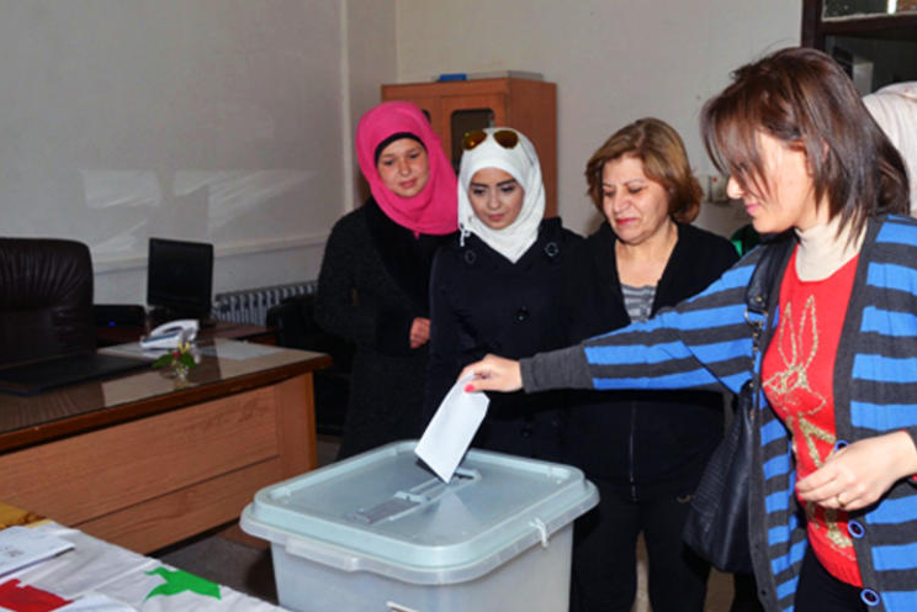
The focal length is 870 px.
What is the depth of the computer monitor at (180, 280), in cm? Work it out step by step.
Edge pixels: (178, 239), (178, 319)
Physical size across the line of sight ≈ 33.0 cm
Size in pixels = 319 − 239 = 80 px
Distance from the camera = focal length × physical size / size in pixels = 870 × 33.0 / 80 = 358.9 cm
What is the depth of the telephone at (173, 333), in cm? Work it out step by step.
Edge pixels: (140, 344), (199, 328)
Physical size across the line of sight ≈ 20.5 cm
Size in pixels = √((199 − 140)² + (344 − 328)²) = 61 px
Distance from the camera = focal length × physical size / size in pixels = 870 × 20.5 / 61 = 292.4 cm
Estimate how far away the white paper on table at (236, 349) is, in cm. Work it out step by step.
Edge pixels: (200, 351), (281, 348)
Physical size across the line of sight ≈ 27.7 cm
Size in pixels = √((281 − 200)² + (351 − 348)²) = 81 px
Distance from the camera = focal length × physical size / size in pixels = 870 × 27.7 / 81 = 297.5 cm
